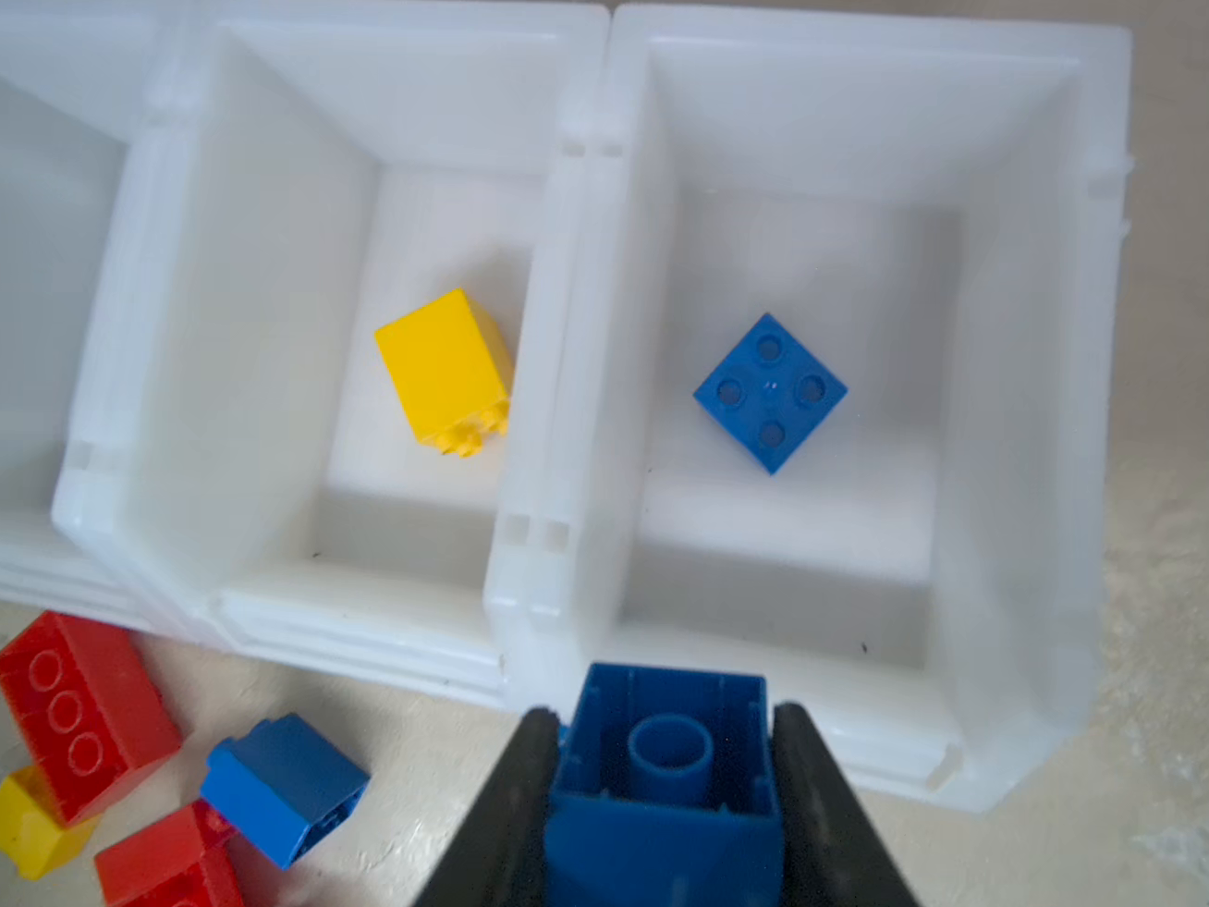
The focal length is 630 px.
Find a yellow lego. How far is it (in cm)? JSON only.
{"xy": [23, 828], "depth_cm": 22.5}
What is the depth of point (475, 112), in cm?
19.7
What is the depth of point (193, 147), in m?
0.172
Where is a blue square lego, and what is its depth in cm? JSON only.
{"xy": [769, 393], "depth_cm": 17.8}
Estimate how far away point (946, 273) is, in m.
0.213
